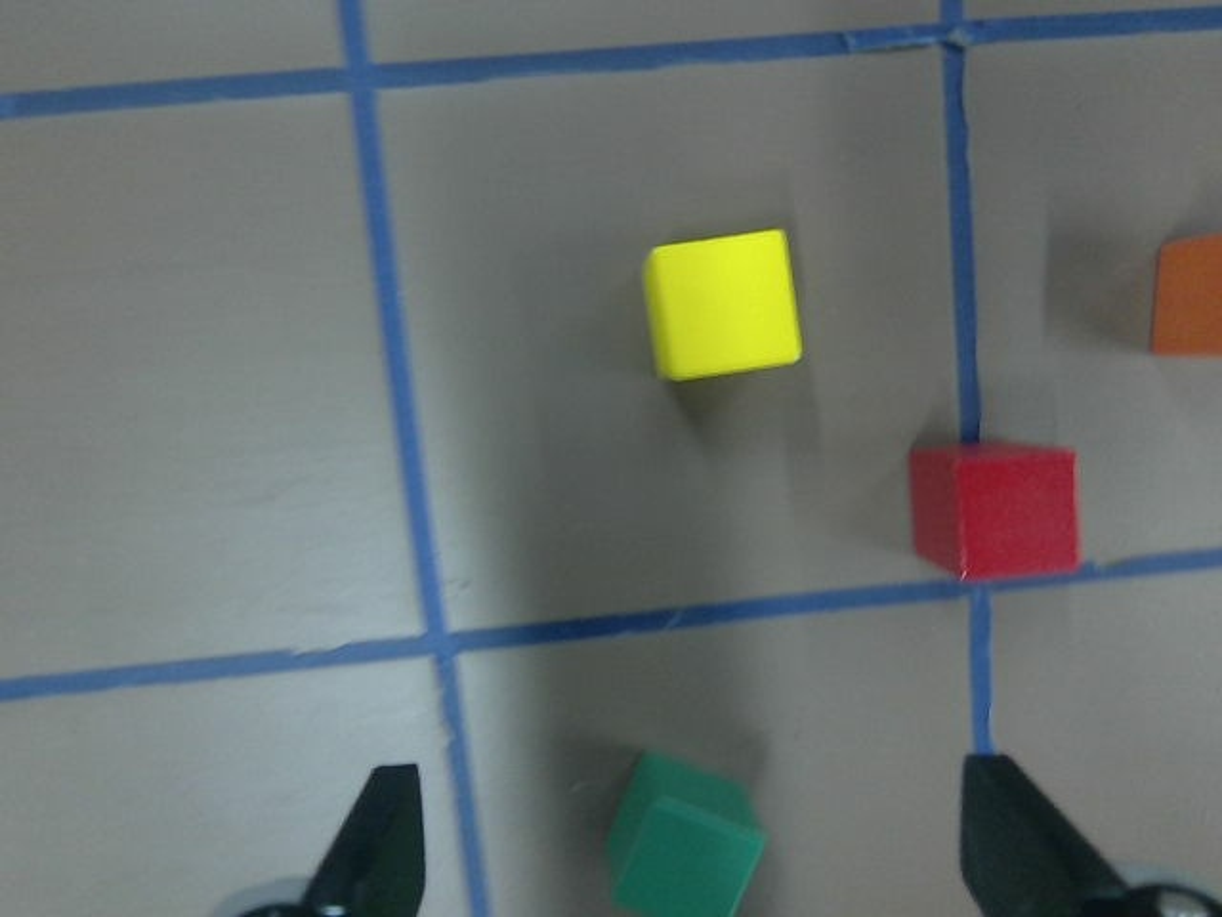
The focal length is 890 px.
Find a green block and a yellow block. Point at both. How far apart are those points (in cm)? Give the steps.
Green block: pixel (684, 845), depth ~ 35.4 cm
Yellow block: pixel (718, 295), depth ~ 32.9 cm
Offset in the image plane ~ 21.5 cm
Depth offset = 35.4 - 32.9 = 2.5 cm
Distance = sqrt(offset in the image plane**2 + depth offset**2) = sqrt(21.5**2 + 2.5**2) = 21.6 cm
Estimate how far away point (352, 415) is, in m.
0.376
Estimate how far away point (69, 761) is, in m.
0.387
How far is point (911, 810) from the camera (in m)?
0.413
